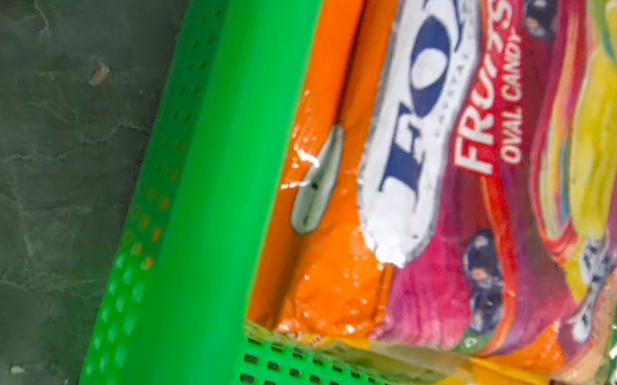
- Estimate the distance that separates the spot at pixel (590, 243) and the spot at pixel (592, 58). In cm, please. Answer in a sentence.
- I'd say 5.0 cm.
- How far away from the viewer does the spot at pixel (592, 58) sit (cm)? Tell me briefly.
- Somewhere near 18.5 cm.
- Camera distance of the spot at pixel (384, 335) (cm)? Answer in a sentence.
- I'd estimate 12.5 cm.
